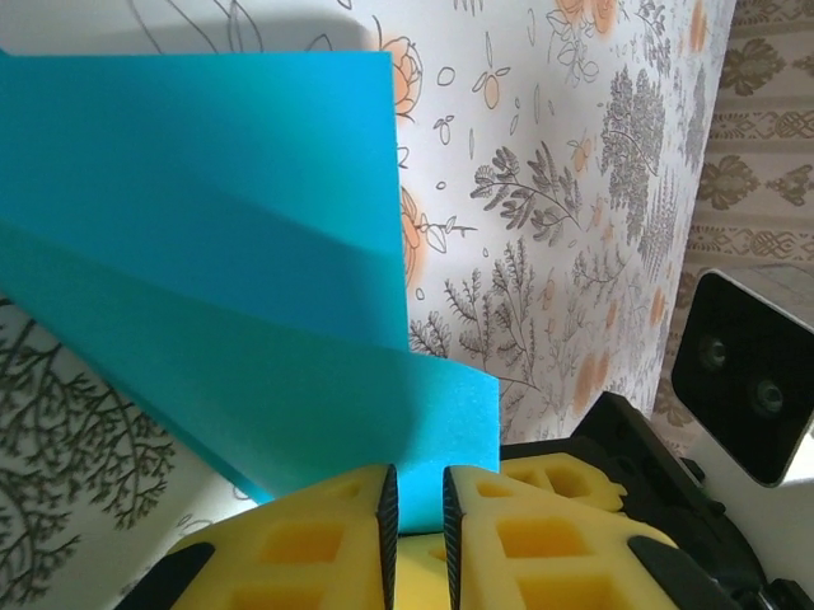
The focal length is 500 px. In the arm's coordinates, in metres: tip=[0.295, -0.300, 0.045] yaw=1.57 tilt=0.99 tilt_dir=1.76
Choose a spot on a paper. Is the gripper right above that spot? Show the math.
Paper: pixel (216, 254)
Going straight down, the gripper lands at: (399, 478)
Gap right in the picture ~ -0.018 m
Gap up in the picture ~ 0.045 m
Picture right, in the arm's axes = (cos(yaw), sin(yaw)) = (cos(1.57), sin(1.57)) = (0.001, 1.000)
Picture up, in the arm's axes = (-sin(yaw), cos(yaw)) = (-1.000, 0.001)
Move = gap right * picture right + gap up * picture up = -0.018 * (0.001, 1.000) + 0.045 * (-1.000, 0.001) = (-0.045, -0.018) m
Target = tip + move = (0.295, -0.300) + (-0.045, -0.018) = (0.250, -0.318) m
Distance to move = sqrt((-0.045)**2 + (-0.018)**2) = 0.048 m
Lined up (within 0.02 m)? 0.048 >= 0.02, so no
